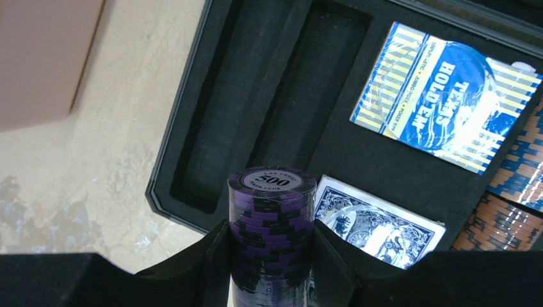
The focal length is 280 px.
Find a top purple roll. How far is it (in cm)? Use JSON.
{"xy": [280, 183], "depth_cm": 11.6}
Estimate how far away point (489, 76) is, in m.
0.160
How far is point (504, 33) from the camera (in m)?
0.166
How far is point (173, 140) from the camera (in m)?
0.210
